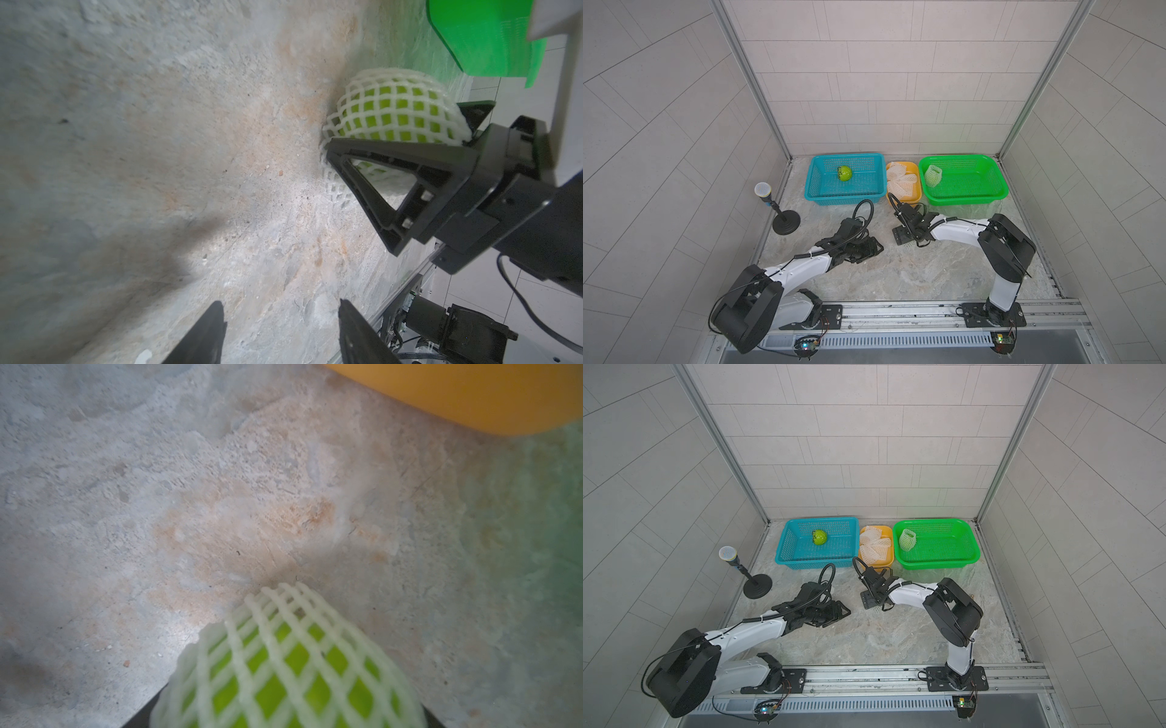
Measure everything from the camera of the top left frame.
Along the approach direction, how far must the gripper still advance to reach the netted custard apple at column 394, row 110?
7.7cm.

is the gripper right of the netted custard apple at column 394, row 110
No.

